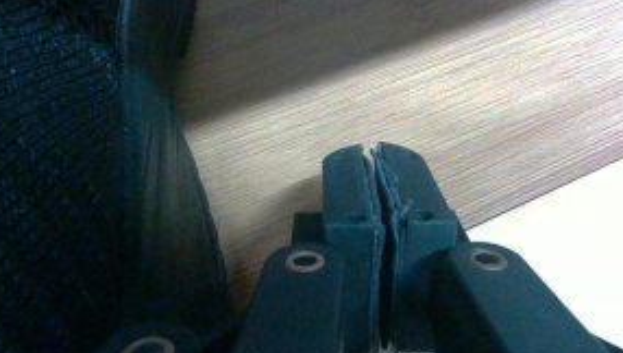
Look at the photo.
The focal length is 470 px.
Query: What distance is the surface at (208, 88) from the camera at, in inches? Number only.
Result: 5.5
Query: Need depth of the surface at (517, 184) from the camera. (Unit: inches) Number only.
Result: 4.6
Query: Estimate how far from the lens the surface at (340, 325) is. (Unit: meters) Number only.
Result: 0.058
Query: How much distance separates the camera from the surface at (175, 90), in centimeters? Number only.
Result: 13.9
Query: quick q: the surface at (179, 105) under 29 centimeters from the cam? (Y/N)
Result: Y
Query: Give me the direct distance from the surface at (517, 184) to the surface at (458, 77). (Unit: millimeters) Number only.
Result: 37
